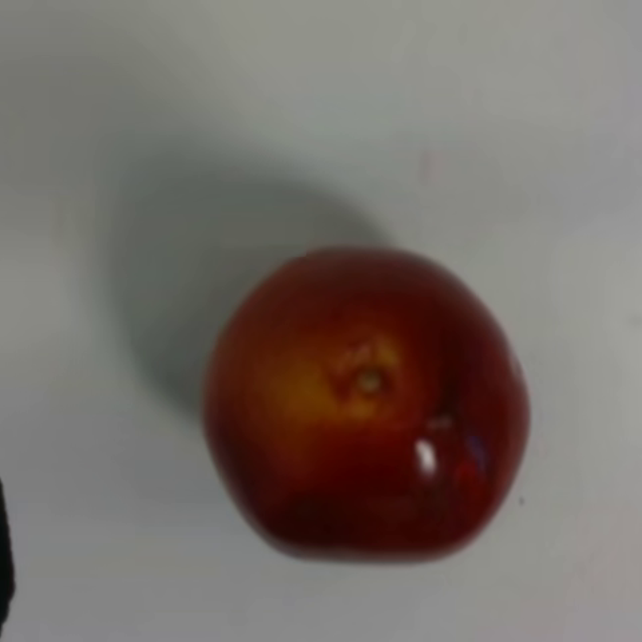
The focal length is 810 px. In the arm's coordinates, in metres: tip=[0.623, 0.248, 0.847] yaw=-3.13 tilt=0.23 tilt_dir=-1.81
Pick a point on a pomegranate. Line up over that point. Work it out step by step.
Pomegranate: at (367, 401)
Going straight down, the gripper lands at: (323, 465)
Gap right in the image: about 0.008 m
Gap up in the image: about 0.012 m
Image right, in the arm's axes = (cos(yaw), sin(yaw)) = (cos(-3.13), sin(-3.13)) = (-1.000, -0.012)
Image up, in the arm's axes = (-sin(yaw), cos(yaw)) = (0.012, -1.000)
Move = gap right * image right + gap up * image up = 0.008 * (-1.000, -0.012) + 0.012 * (0.012, -1.000) = (-0.008, -0.012) m
Goal = tip + move = (0.623, 0.248) + (-0.008, -0.012) = (0.615, 0.236) m
Distance to move = sqrt((-0.008)^2 + (-0.012)^2) = 0.014 m
Lined up to begin with (within 0.02 m)? 0.014 < 0.02, so yes
